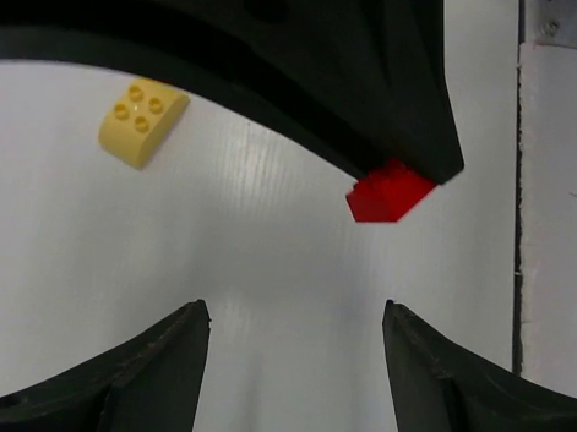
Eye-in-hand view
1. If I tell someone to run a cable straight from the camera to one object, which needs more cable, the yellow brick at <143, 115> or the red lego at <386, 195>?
the yellow brick
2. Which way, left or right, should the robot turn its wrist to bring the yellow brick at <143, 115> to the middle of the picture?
left
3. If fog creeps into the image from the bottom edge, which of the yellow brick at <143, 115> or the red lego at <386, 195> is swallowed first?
the red lego
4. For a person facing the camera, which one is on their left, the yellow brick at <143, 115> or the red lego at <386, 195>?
the red lego
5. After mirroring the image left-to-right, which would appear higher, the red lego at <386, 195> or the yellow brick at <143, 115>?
the yellow brick
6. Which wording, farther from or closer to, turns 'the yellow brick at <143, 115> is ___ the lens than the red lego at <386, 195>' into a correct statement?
farther from
